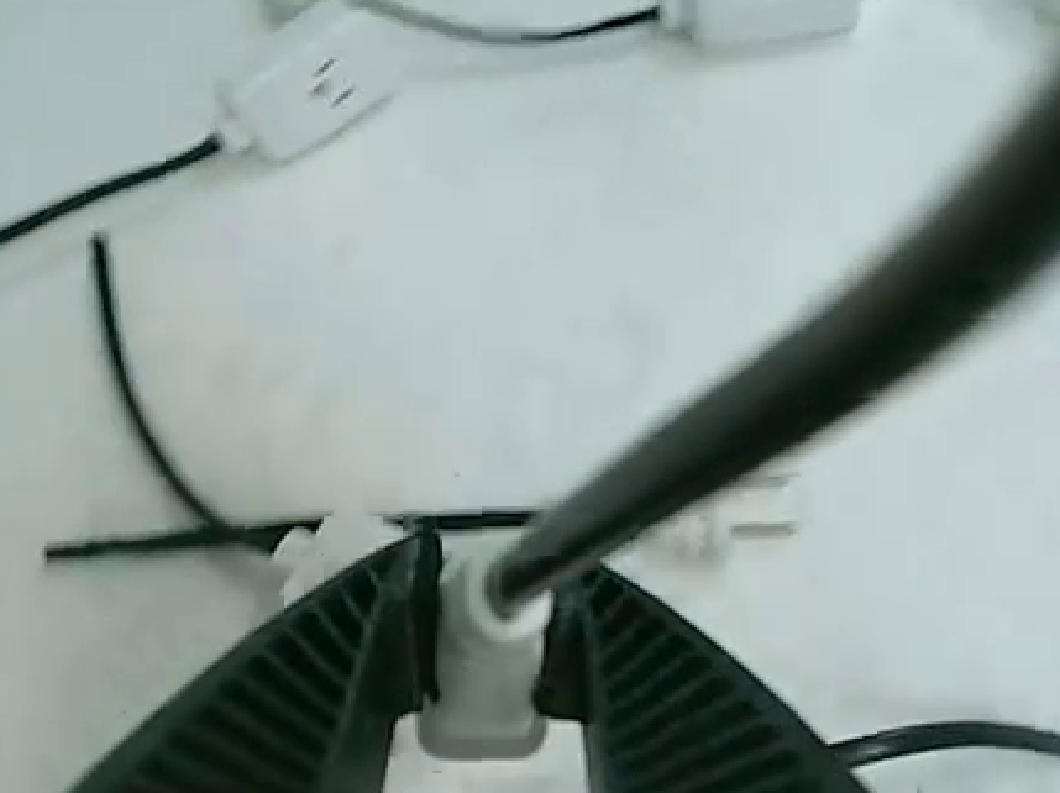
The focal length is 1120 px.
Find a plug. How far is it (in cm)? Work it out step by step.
Location: (332, 65)
Opposite edges: (224, 141), (387, 24)
Span in the image = √((387 − 224)² + (141 − 24)²) = 201 px
Real span ≈ 5.7 cm
Depth = focal length × real span ÷ span in the image = 1120 × 5.7 ÷ 201 = 31.8 cm
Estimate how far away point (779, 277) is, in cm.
27.3
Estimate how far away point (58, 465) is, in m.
0.288
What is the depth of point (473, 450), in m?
0.269
